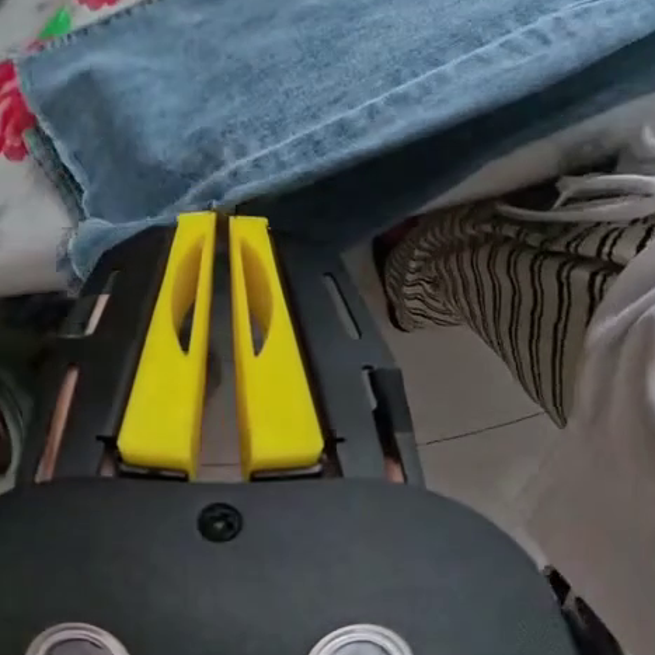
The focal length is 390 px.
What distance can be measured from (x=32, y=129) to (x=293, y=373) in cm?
32.2

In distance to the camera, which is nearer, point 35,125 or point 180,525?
point 180,525

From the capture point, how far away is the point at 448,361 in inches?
44.73

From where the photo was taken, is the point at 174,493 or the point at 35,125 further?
the point at 35,125

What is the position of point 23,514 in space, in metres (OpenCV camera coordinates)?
(-0.042, 0.032, 0.046)

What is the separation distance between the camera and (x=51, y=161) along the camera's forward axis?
23.3 cm

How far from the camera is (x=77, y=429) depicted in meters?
0.062

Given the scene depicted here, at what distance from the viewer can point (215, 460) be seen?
118.1 centimetres

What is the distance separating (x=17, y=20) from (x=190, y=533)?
46.3 centimetres

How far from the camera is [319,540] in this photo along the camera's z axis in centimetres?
5.6

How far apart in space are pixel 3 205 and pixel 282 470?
1.118 ft

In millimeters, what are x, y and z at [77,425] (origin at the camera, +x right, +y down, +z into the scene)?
(-43, 20, 62)

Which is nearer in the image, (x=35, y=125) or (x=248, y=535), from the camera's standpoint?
(x=248, y=535)

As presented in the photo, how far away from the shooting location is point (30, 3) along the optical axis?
8.66 inches

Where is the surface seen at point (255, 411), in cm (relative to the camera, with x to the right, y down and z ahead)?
(-1.3, 1.6, 7.4)

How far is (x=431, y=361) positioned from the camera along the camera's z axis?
3.723ft

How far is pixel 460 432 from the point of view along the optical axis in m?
1.181

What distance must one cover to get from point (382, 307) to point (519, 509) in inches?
33.80

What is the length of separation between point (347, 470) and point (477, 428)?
123.0 centimetres

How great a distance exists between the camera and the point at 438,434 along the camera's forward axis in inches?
46.42

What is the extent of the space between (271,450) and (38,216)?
30.2 cm
